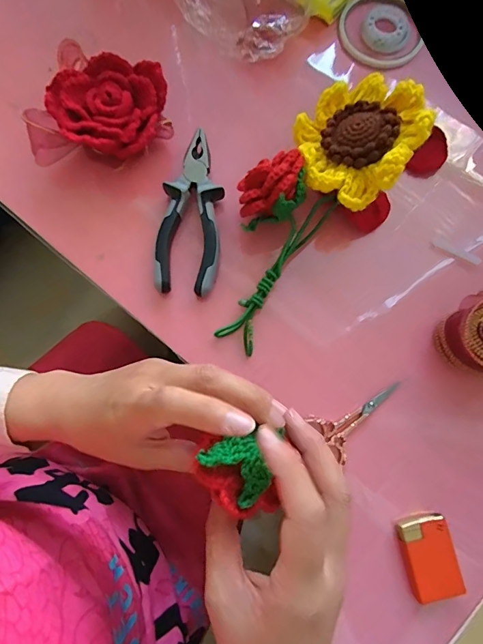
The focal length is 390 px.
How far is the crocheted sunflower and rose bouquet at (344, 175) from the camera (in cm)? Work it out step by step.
Endpoints: (215, 333), (435, 113)
Real size: about 26.1 cm
Apparent size = sqrt((435 - 215)^2 + (333 - 113)^2) = 311 px
Distance from the camera = focal length * real size / apparent size = 390 * 26.1 / 311 = 32.7 cm
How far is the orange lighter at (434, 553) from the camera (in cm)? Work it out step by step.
Endpoints: (418, 513), (442, 600)
Real size: about 7.1 cm
Apparent size = sqrt((442 - 418)^2 + (600 - 513)^2) = 90 px
Distance from the camera = focal length * real size / apparent size = 390 * 7.1 / 90 = 30.8 cm
